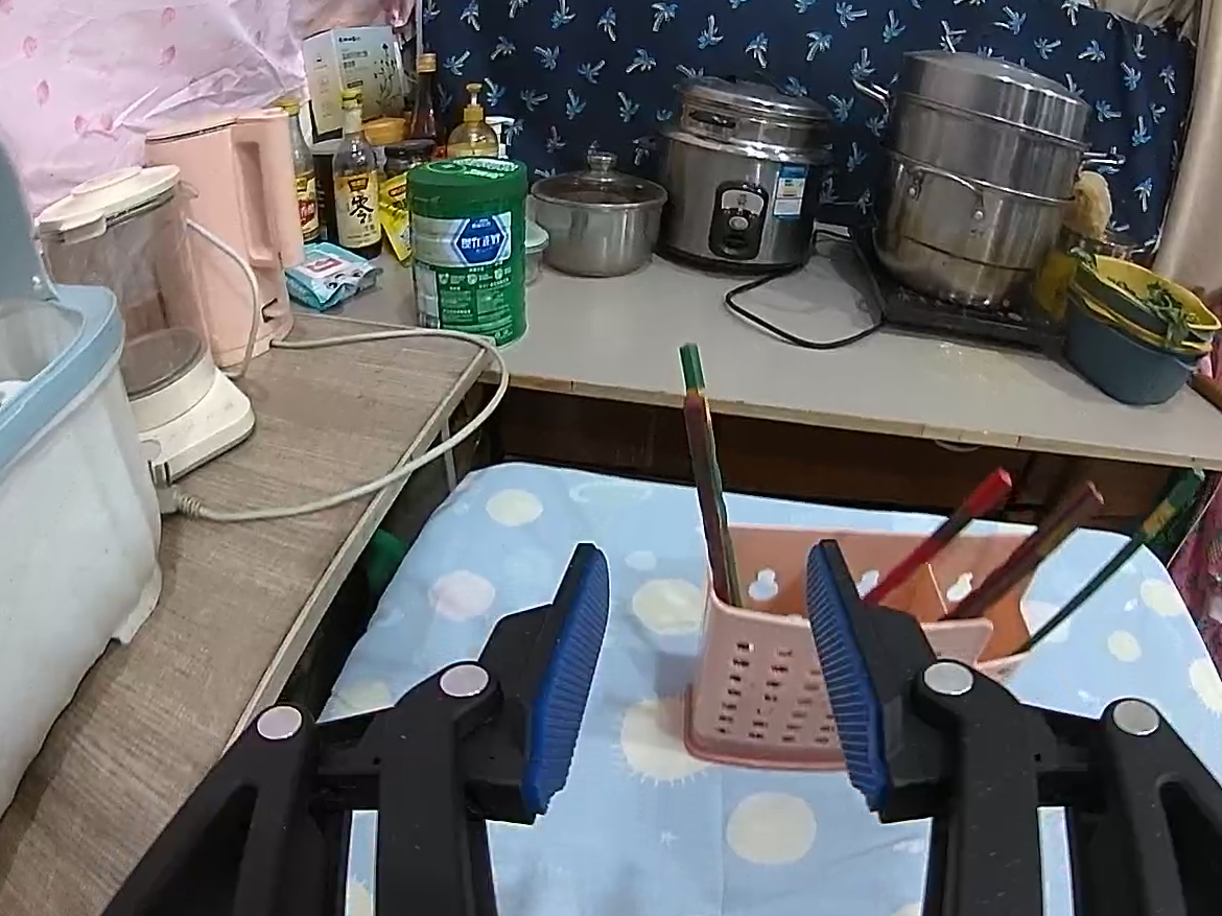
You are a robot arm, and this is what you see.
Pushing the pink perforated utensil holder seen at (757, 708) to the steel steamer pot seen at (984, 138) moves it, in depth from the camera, farther
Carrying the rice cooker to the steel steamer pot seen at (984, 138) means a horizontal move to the right in the frame.
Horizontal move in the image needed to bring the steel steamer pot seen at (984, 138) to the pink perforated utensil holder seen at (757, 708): left.
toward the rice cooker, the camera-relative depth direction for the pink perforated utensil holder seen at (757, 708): farther
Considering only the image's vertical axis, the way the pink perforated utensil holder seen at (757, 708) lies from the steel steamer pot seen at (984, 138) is down.
